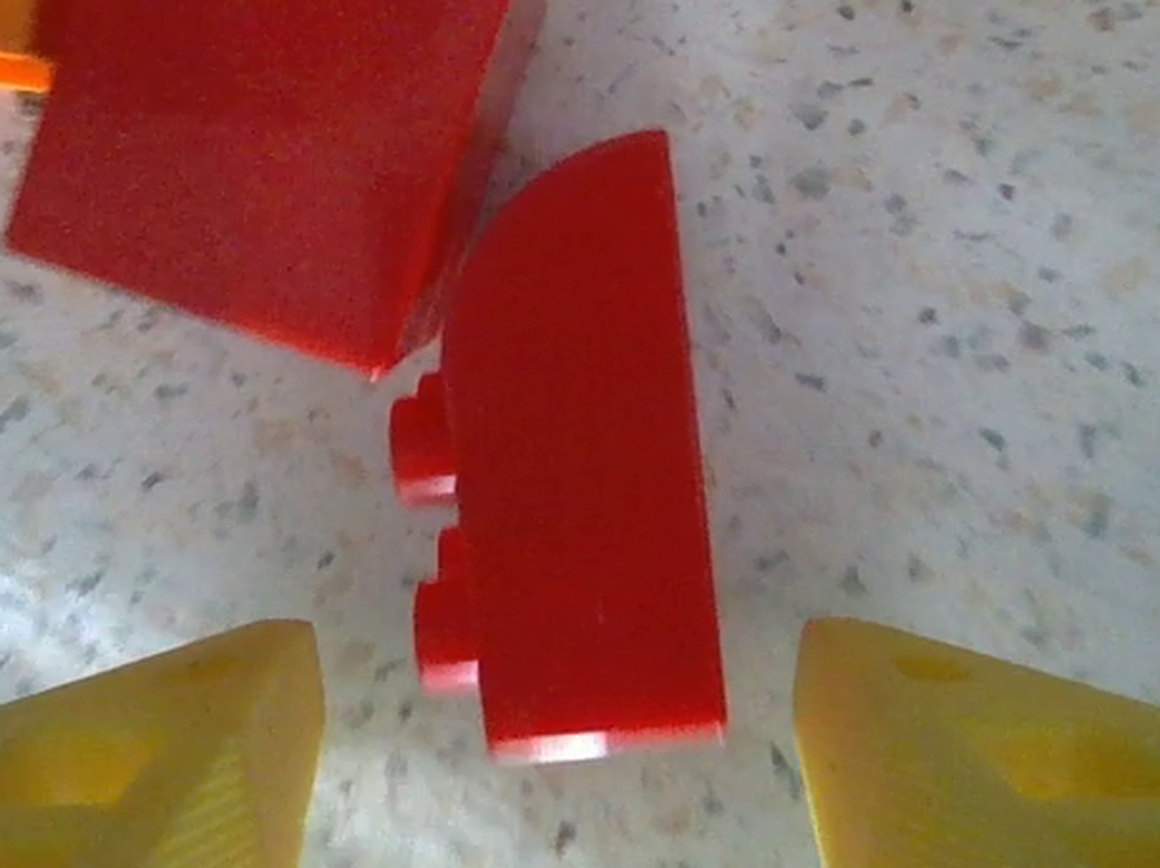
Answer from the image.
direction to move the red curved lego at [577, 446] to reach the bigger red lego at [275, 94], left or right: left
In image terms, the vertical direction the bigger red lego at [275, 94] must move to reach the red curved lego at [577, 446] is down.
